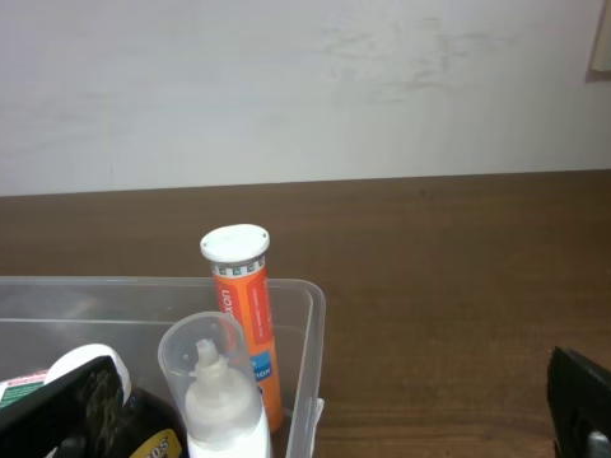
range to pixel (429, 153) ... 60 centimetres
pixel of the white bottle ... (217, 395)
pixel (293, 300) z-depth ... 24 centimetres
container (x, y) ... (311, 317)
